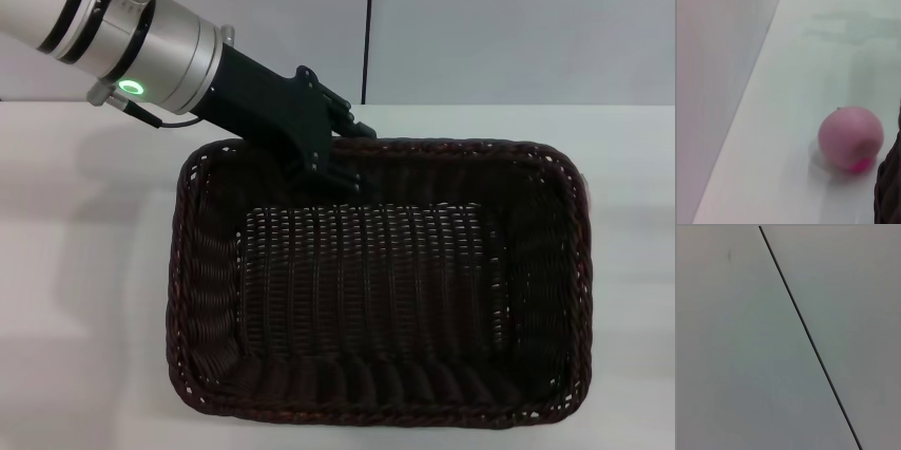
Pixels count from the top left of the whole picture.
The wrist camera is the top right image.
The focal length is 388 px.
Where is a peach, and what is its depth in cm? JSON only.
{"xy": [851, 139], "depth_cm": 36.4}
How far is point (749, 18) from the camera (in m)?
0.51
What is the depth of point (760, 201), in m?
0.38
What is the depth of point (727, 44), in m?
0.44
